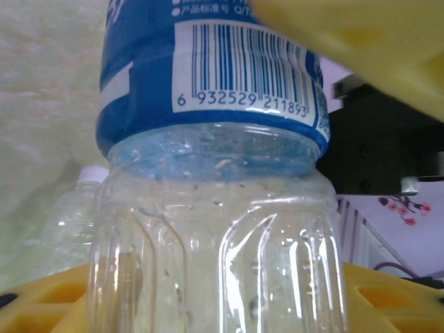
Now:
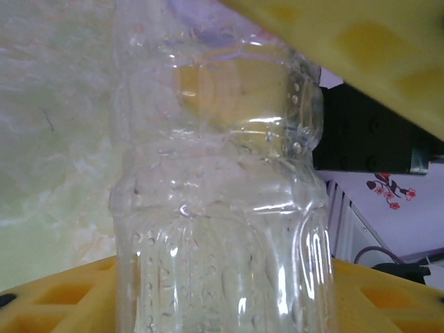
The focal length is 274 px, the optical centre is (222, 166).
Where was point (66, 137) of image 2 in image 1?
[84, 166]
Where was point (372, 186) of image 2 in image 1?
[385, 202]
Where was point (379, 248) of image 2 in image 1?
[396, 265]
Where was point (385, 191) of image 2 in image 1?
[398, 206]
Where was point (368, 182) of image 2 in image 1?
[380, 199]
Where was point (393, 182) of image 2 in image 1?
[405, 197]
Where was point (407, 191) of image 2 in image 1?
[421, 206]
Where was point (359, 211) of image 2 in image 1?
[374, 229]
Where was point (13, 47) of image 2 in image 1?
[40, 91]
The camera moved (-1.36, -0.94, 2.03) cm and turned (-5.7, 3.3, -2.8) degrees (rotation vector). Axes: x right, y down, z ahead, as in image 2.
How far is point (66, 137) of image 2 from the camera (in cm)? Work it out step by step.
In image 1: (84, 166)
Lens distortion: small
Corrected for the turn = (84, 166) rotated by (5.7, -3.3, 2.8) degrees = (63, 131)
Disparity in y = 131 − 137 = -6 px, too small to triangulate
Depth by eye ≈ 27.6 cm
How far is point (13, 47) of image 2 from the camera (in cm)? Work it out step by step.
In image 1: (40, 91)
Lens distortion: small
Corrected for the turn = (40, 91) rotated by (5.7, -3.3, 2.8) degrees = (14, 47)
Disparity in x = 14 − 13 = 1 px, too small to triangulate
Depth by eye ≈ 28.2 cm
